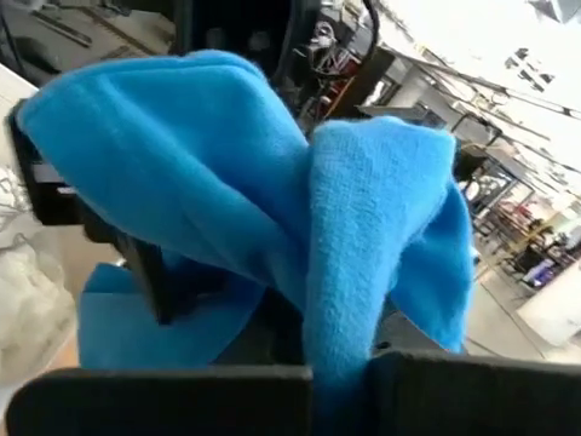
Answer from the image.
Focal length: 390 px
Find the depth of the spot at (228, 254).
8.7 cm.

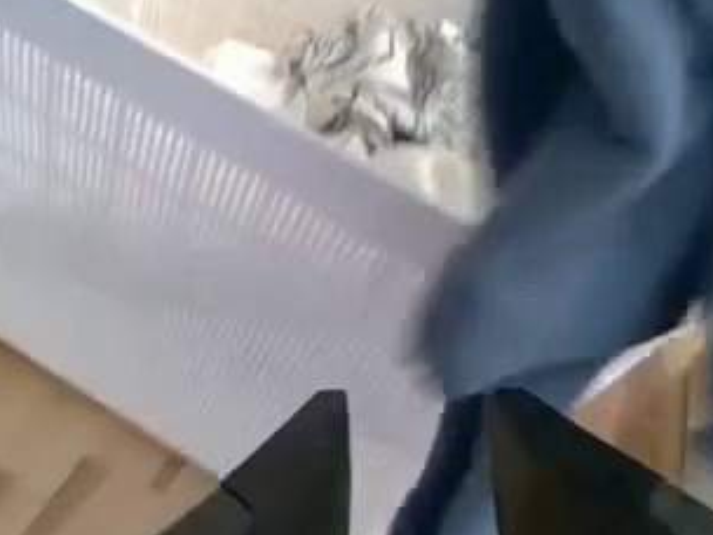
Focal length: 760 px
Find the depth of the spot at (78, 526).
33.5 cm.

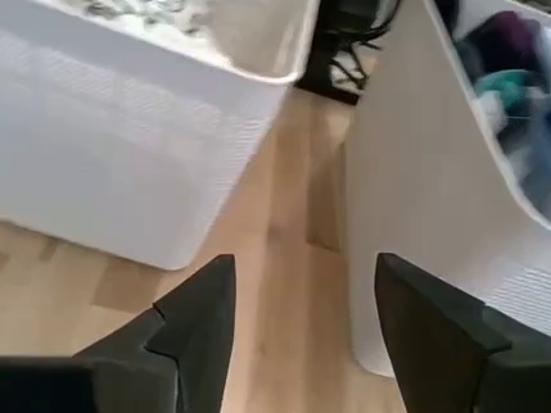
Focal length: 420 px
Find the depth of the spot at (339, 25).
56.2 cm.

